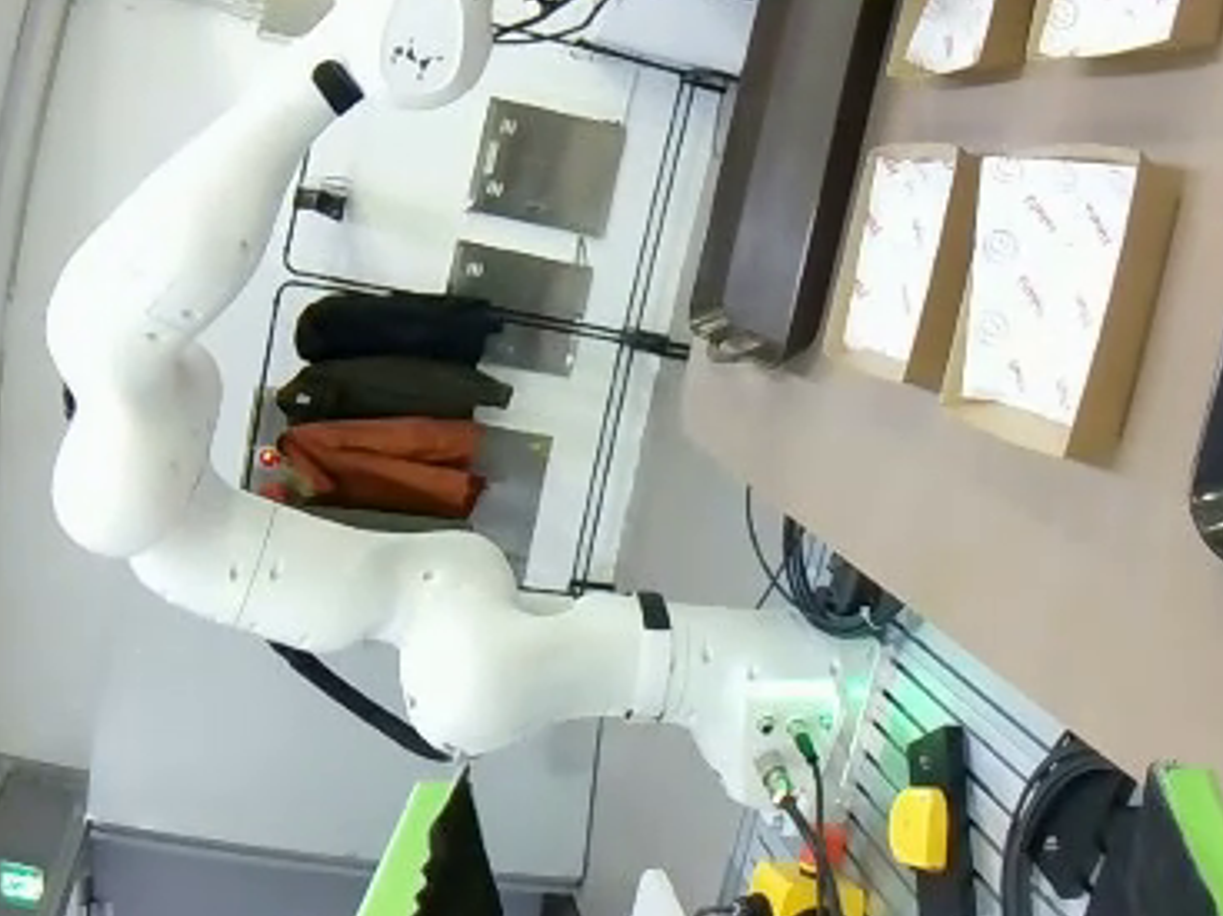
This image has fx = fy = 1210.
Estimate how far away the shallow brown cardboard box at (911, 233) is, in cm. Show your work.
Actual size: about 15.2 cm
Edges: (880, 378), (931, 144)
Size in the image = sqrt((931 - 880)^2 + (378 - 144)^2) = 239 px
Distance = focal length * actual size / size in the image = 1210 * 15.2 / 239 = 77.0 cm
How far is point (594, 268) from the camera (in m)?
4.176
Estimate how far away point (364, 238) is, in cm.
384.4
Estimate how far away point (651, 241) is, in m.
4.219
